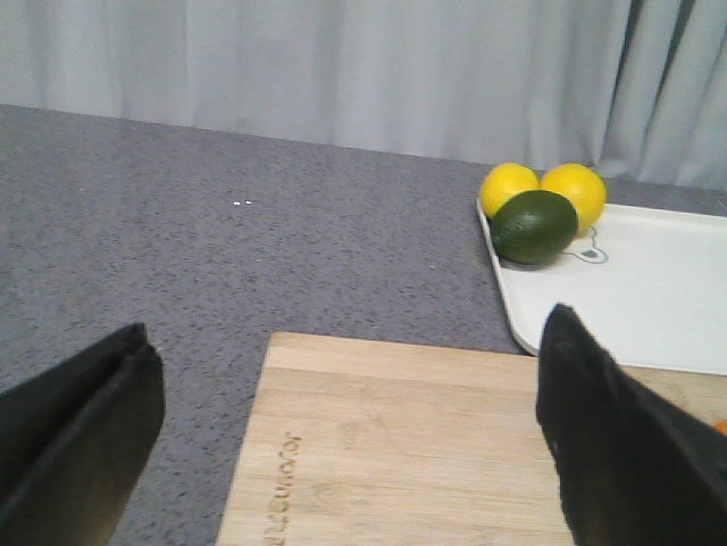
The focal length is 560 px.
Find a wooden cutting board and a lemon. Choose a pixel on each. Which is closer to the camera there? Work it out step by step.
Wooden cutting board: pixel (382, 444), depth ≈ 31.6 cm
Lemon: pixel (574, 181), depth ≈ 55.0 cm
Compare the depths: 31.6 < 55.0
Answer: wooden cutting board
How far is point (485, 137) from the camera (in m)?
0.705
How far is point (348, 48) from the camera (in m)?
0.652
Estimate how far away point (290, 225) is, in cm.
53.9
